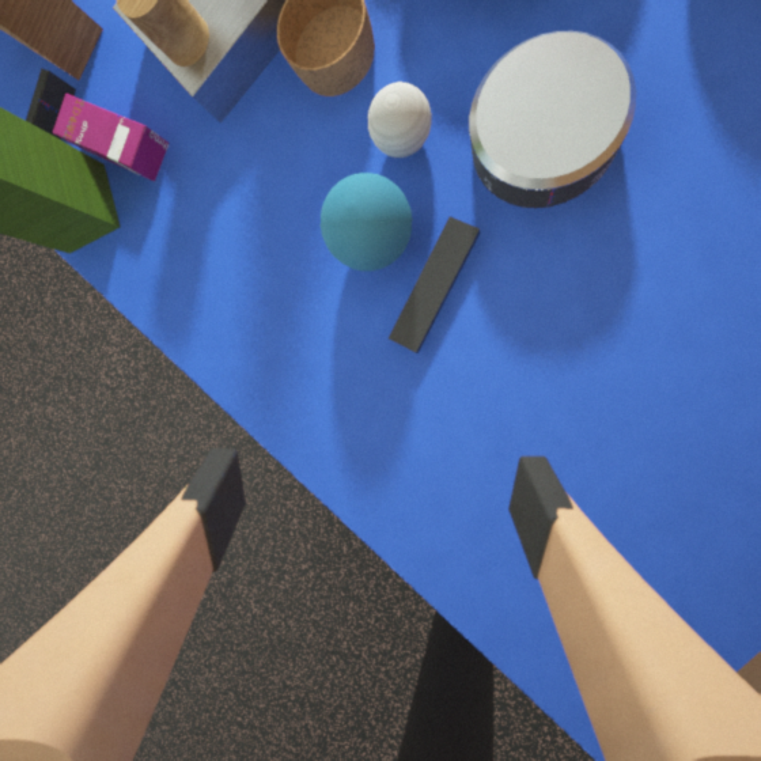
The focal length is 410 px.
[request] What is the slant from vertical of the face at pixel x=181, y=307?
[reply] 90 degrees
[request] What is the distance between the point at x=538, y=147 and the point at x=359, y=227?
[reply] 106 millimetres
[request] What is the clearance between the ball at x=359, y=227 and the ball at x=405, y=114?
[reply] 20 millimetres
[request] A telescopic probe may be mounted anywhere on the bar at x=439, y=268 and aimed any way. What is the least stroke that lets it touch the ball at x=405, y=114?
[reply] 46 millimetres
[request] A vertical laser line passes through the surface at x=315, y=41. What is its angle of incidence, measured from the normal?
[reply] 0 degrees
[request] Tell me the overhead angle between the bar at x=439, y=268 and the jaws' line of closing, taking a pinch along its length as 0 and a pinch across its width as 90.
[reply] 64 degrees
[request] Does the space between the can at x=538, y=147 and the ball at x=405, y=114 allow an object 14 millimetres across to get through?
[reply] Yes
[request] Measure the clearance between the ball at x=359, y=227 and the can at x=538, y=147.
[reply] 46 millimetres
